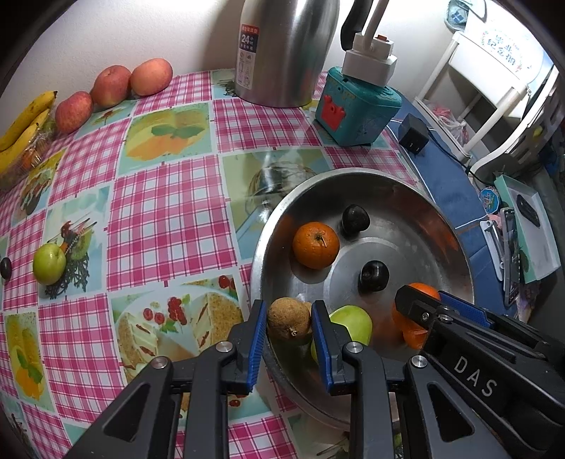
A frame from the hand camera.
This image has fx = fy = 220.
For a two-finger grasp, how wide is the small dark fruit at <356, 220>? about 2.7 cm
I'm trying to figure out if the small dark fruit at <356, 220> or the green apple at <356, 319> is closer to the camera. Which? the green apple
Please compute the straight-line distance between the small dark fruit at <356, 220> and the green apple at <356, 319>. about 8.8 cm
